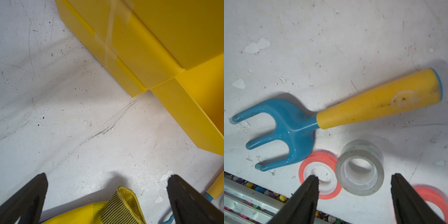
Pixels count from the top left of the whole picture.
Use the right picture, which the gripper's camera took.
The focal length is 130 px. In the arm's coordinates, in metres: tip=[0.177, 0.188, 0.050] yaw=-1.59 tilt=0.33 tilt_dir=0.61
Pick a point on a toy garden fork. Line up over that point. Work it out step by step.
Toy garden fork: pixel (292, 124)
Where the gripper would land: (359, 162)
Error right in the image ≈ -0.067 m
Error up in the image ≈ 0.030 m
Image right, in the arm's axes = (cos(yaw), sin(yaw)) = (cos(-1.59), sin(-1.59)) = (-0.019, -1.000)
Image up, in the arm's axes = (-sin(yaw), cos(yaw)) = (1.000, -0.019)
Move = error right × image right + error up × image up = -0.067 × (-0.019, -1.000) + 0.030 × (1.000, -0.019) = (0.031, 0.066) m
New position = tip + move = (0.177, 0.188) + (0.031, 0.066) = (0.208, 0.254) m
Length of the move = √(0.031² + 0.066²) = 0.073 m
Already lined up (within 0.02 m)? 0.073 ≥ 0.02, so no
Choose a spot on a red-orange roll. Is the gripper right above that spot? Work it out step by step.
Red-orange roll: pixel (304, 166)
Where the gripper would land: (359, 162)
Error right in the image ≈ -0.063 m
Error up in the image ≈ -0.018 m
Image right, in the arm's axes = (cos(yaw), sin(yaw)) = (cos(-1.59), sin(-1.59)) = (-0.019, -1.000)
Image up, in the arm's axes = (-sin(yaw), cos(yaw)) = (1.000, -0.019)
Move = error right × image right + error up × image up = -0.063 × (-0.019, -1.000) + (-0.018) × (1.000, -0.019) = (-0.017, 0.063) m
New position = tip + move = (0.177, 0.188) + (-0.017, 0.063) = (0.160, 0.251) m
Length of the move = √((-0.017)² + 0.063²) = 0.065 m
Lined up (within 0.02 m)? 0.065 ≥ 0.02, so no
